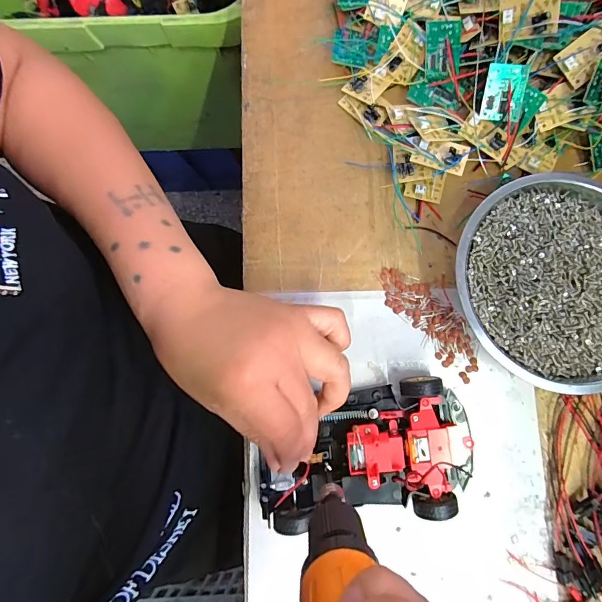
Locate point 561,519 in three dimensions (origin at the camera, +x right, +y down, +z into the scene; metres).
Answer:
(0.184, 0.153, 0.276)

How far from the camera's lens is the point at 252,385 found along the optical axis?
0.676 feet

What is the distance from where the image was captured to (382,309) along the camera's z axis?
0.300 m

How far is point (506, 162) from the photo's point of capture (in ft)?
0.954

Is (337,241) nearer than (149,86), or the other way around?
(337,241)

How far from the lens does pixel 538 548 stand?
0.275 metres

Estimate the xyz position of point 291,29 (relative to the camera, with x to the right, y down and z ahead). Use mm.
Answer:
(-8, -243, 329)

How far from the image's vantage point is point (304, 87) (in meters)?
0.322

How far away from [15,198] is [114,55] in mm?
385

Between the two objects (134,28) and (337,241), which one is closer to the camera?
(337,241)

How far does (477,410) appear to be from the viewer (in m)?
0.285

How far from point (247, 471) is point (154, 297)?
0.147m

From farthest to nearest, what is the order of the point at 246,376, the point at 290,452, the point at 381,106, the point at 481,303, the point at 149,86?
1. the point at 149,86
2. the point at 381,106
3. the point at 481,303
4. the point at 290,452
5. the point at 246,376

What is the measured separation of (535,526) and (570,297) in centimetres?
16.3

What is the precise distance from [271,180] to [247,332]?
5.88 inches

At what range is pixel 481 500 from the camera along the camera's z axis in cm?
28.3

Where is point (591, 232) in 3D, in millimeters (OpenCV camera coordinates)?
(197, -46, 243)

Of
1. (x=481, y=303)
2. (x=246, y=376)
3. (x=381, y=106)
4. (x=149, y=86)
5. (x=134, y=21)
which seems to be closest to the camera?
(x=246, y=376)

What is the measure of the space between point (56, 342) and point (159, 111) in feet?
1.750

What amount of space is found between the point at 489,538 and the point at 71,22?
629 mm

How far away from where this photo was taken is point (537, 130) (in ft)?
0.931

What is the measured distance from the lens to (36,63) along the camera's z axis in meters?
0.256

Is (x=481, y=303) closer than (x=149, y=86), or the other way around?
(x=481, y=303)
